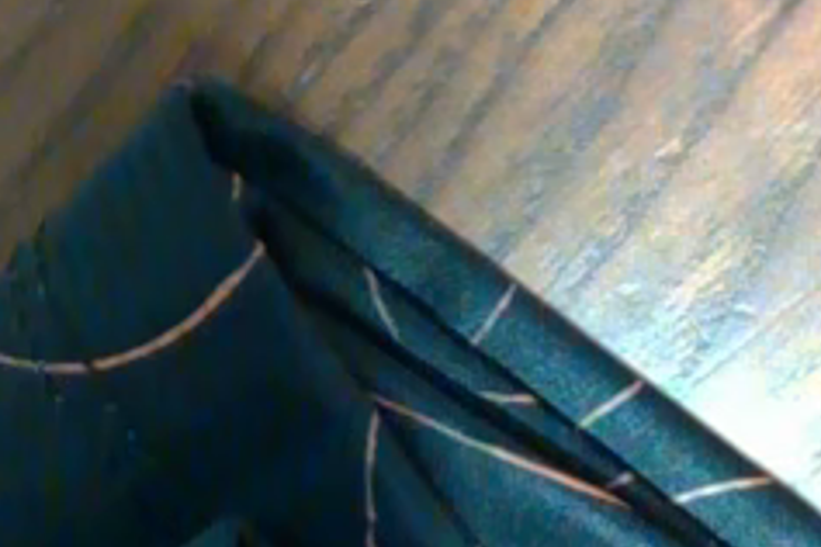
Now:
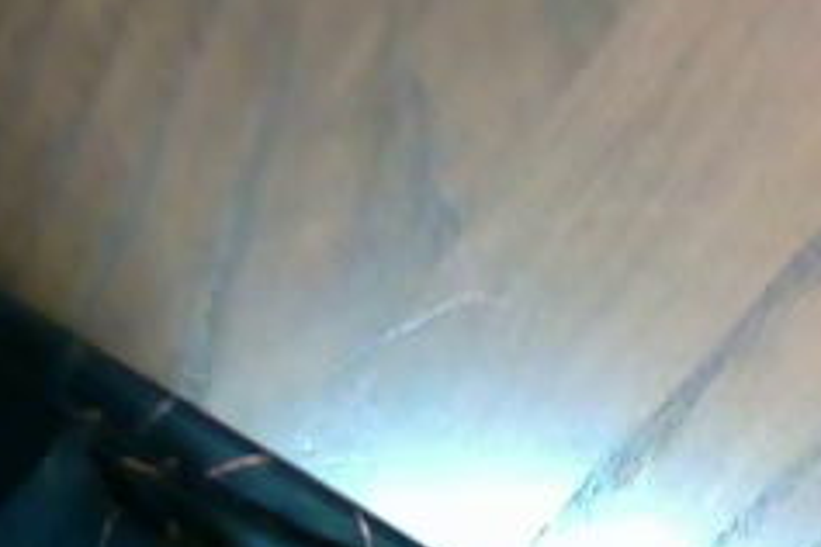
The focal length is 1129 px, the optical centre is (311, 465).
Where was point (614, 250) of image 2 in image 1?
out of view
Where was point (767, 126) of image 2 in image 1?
out of view
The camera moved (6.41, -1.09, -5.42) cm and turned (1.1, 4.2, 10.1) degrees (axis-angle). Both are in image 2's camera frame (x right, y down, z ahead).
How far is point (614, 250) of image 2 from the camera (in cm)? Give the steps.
In image 1: out of view, so can't triangulate
Estimated depth ≈ 16.7 cm
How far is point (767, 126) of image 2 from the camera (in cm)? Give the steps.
In image 1: out of view, so can't triangulate
Estimated depth ≈ 16.6 cm
